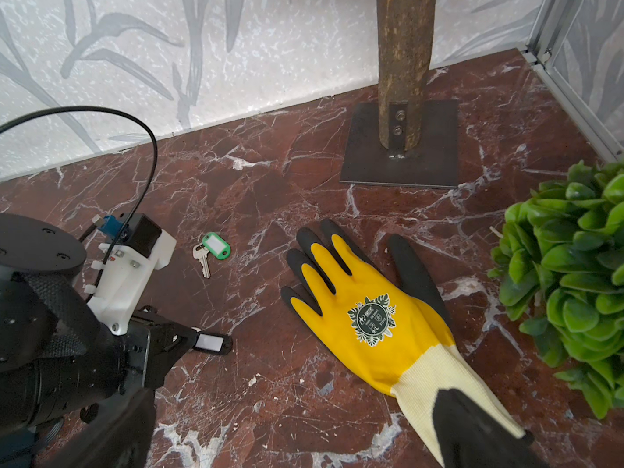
### From the camera's angle, does the yellow glove head right if it's pushed away from the black tag at (x=210, y=342)?
Yes

### Which side edge of the image does the black tag at (x=210, y=342) fail to be nearer to than the yellow glove, left or right?
Right

